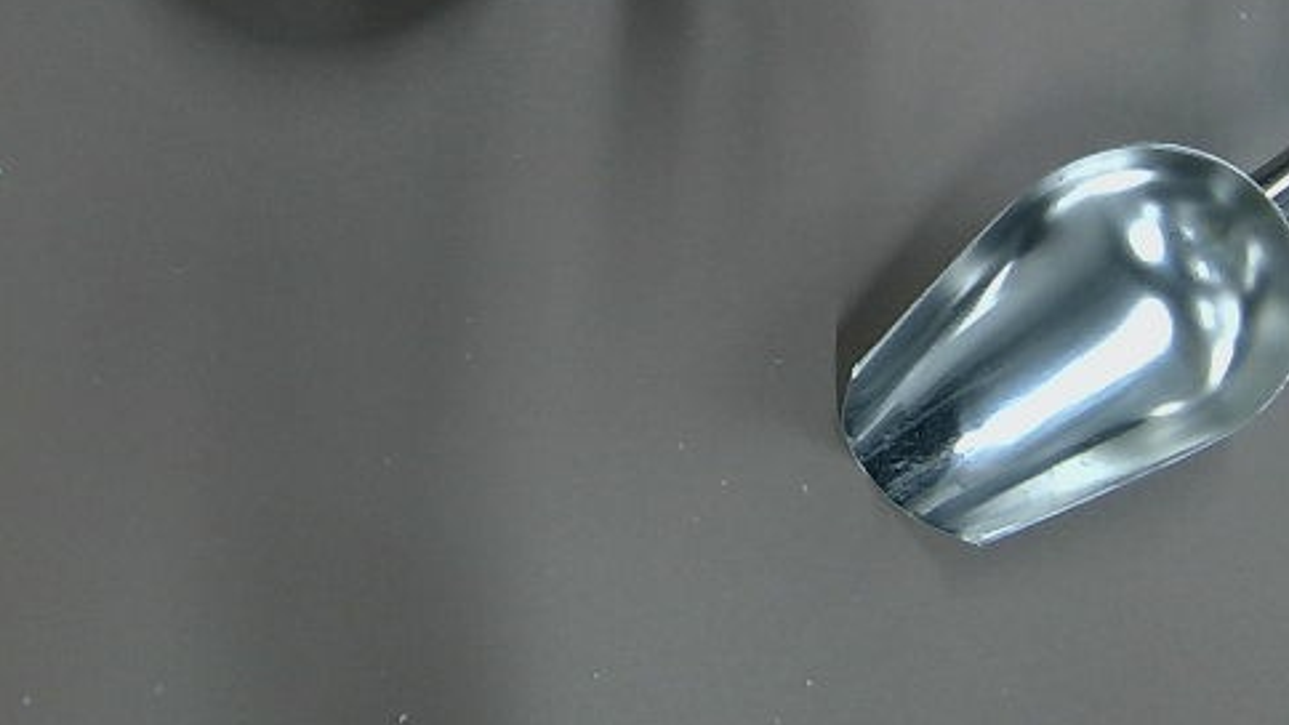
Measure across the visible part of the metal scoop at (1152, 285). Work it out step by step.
Real span: about 9.6 cm
Opposite edges: (1094, 156), (1221, 438)
Span in the image = sqrt((1221 - 1094)^2 + (438 - 156)^2) = 309 px
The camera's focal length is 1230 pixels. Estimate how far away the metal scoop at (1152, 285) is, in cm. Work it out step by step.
Distance = focal length * real span / span in the image = 1230 * 9.6 / 309 = 38.2 cm
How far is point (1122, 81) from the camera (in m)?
0.430
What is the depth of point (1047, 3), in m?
0.433
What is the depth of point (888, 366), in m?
0.400
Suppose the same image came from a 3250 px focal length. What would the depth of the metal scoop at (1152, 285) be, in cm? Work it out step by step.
Distance = focal length * real span / span in the image = 3250 * 9.6 / 309 = 101.0 cm
